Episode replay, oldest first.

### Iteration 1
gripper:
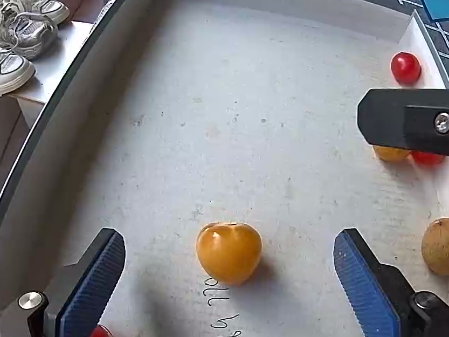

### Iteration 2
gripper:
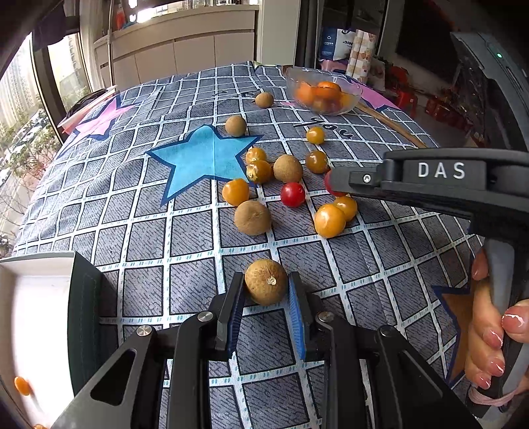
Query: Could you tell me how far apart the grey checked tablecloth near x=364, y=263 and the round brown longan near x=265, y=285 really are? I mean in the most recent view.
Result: I'd say 8.1 cm.
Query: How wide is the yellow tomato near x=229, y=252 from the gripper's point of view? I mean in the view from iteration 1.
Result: Approximately 2.4 cm.
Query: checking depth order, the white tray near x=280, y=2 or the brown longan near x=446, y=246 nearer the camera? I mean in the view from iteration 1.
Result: The brown longan is the nearer one.
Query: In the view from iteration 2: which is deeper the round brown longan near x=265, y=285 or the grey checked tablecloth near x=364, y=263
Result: I'd go with the grey checked tablecloth.
